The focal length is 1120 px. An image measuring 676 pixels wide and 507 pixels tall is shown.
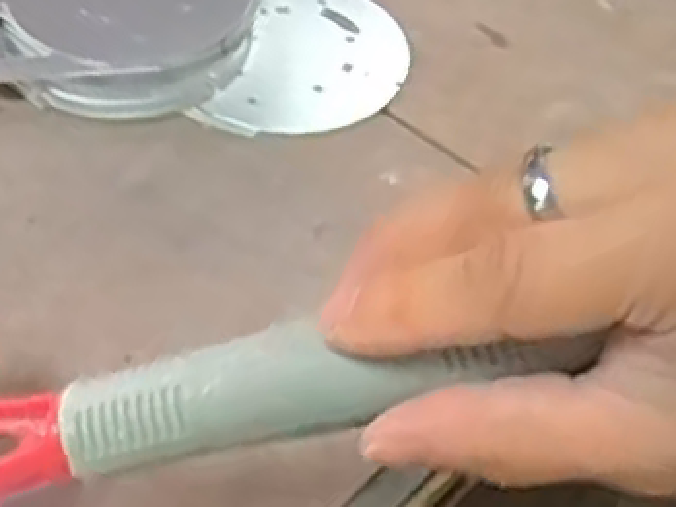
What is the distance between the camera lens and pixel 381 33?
0.46 metres

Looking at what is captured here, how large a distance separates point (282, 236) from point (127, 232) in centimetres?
5.4

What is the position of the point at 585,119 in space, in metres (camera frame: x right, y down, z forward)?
(0.097, -0.052, 0.434)

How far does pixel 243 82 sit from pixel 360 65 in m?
0.05

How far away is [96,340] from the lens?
353mm

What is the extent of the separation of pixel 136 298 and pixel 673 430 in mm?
209

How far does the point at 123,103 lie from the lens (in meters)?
0.42

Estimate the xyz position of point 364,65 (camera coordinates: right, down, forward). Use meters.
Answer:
(0.010, -0.076, 0.448)

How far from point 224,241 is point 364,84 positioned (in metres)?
0.10

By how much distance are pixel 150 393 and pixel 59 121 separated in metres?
0.20

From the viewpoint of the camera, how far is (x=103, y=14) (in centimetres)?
43.9

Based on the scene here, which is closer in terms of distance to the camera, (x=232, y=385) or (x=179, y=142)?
(x=232, y=385)

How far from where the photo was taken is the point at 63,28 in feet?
1.41

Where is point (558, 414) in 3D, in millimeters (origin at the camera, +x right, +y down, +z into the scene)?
(41, 30, 211)

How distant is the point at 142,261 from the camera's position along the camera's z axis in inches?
14.96

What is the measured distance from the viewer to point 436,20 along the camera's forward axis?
0.47 m

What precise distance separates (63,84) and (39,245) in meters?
0.08

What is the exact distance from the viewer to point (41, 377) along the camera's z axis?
343mm

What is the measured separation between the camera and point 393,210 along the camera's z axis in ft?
1.30
